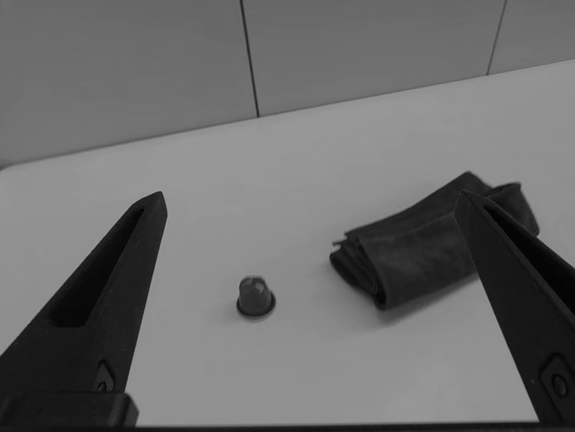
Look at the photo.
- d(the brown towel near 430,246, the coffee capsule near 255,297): 15.9 cm
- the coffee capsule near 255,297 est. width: 3.4 cm
